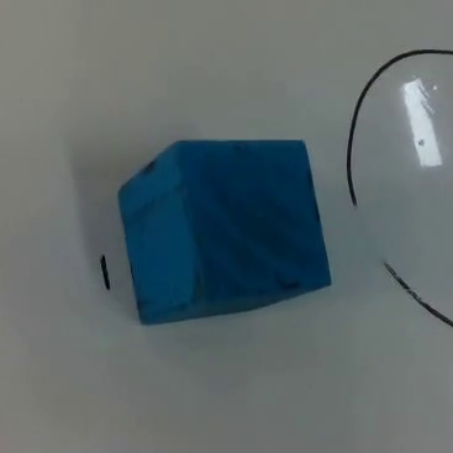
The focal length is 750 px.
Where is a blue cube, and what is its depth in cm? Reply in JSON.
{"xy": [220, 216], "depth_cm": 23.2}
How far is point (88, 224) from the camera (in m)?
0.266
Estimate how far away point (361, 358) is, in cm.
31.8
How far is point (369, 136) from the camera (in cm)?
34.6
